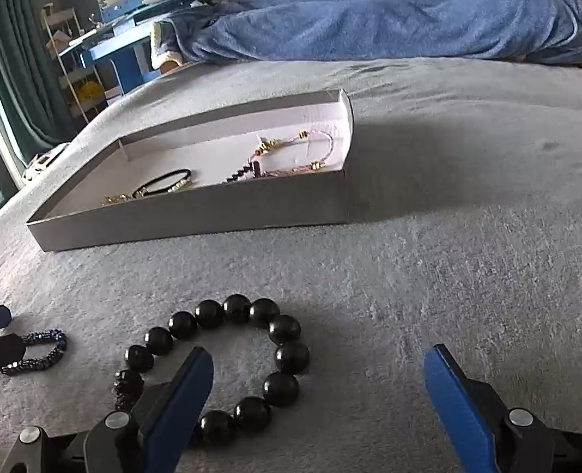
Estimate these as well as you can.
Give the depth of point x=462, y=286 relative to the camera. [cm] About 14.6 cm.
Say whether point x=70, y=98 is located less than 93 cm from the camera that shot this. no
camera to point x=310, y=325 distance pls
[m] Around 0.148 m.
